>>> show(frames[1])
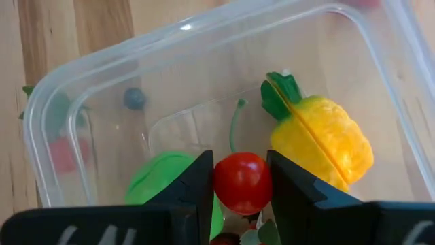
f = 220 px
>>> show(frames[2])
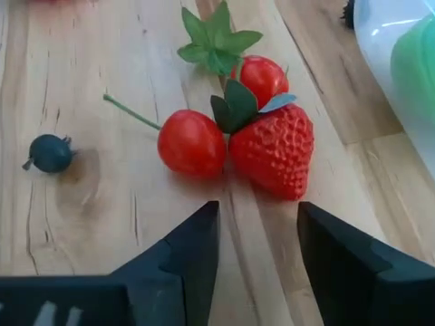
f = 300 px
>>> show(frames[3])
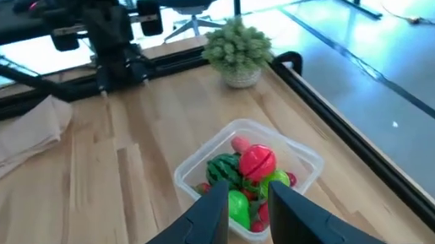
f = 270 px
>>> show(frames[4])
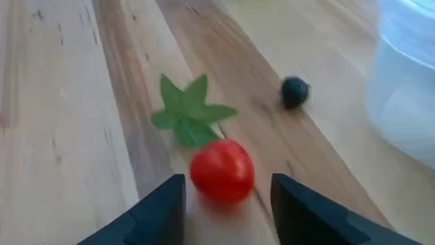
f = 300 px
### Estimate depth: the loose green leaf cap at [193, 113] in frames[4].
14 cm

